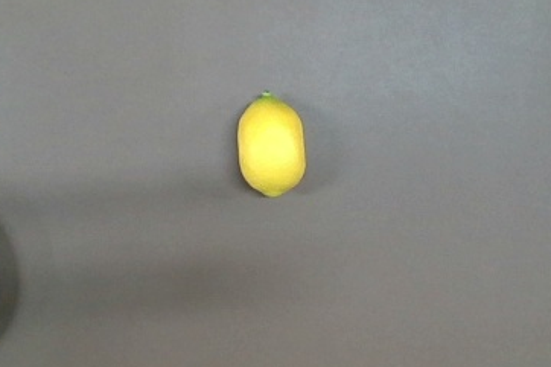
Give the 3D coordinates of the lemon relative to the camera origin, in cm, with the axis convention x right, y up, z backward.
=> (-0.1, 4.6, -49.4)
